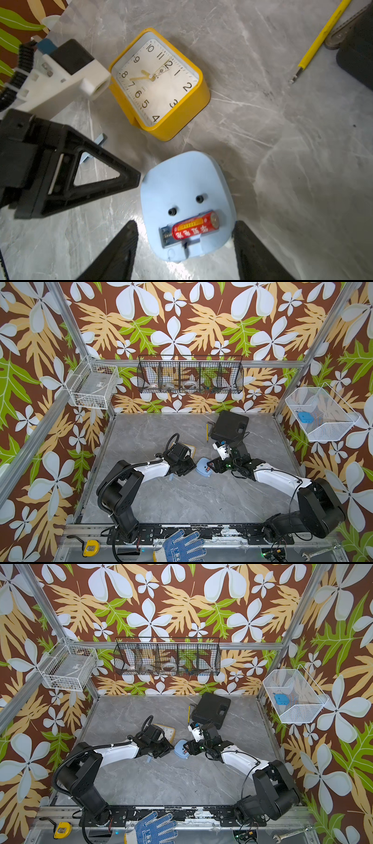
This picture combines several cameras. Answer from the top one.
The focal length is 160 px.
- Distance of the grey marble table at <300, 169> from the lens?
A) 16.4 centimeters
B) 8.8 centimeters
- A
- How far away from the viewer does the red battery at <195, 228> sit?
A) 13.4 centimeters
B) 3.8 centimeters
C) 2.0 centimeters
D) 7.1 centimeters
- A
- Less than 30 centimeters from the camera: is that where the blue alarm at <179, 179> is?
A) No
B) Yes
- B
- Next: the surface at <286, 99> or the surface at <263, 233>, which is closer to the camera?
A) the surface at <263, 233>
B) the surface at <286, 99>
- A
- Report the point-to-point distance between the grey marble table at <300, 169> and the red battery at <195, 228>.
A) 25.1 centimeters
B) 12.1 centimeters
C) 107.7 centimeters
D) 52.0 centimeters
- B
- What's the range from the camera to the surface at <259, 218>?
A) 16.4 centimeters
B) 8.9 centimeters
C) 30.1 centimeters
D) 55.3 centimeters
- A
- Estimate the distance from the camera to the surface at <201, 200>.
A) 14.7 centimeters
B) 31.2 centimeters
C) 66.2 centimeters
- A
